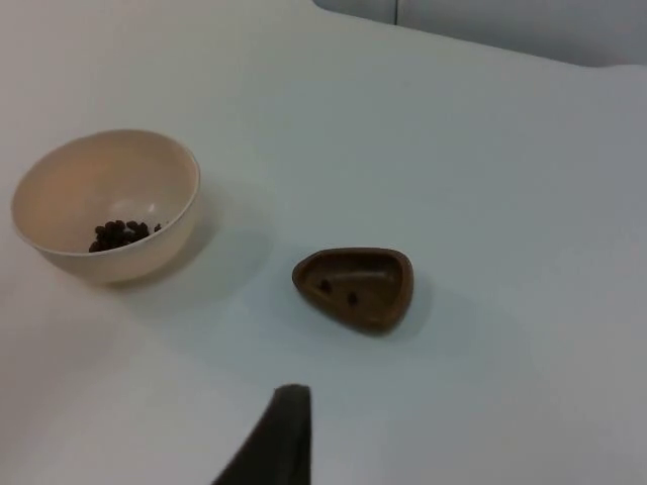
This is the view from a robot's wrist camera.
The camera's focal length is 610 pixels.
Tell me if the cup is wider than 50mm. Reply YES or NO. YES
